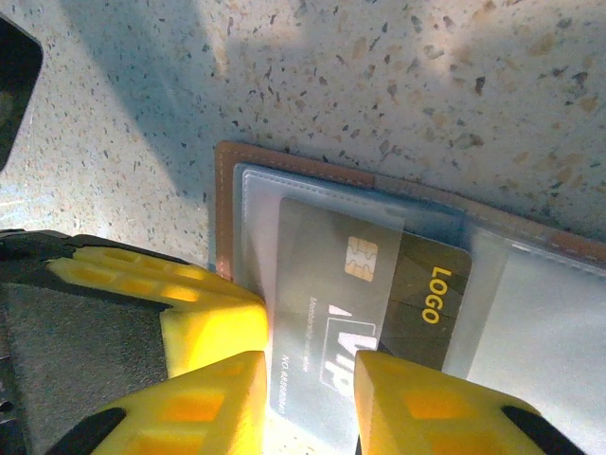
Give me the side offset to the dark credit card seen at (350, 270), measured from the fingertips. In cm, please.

1.1 centimetres right

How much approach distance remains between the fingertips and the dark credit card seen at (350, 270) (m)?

About 0.015 metres

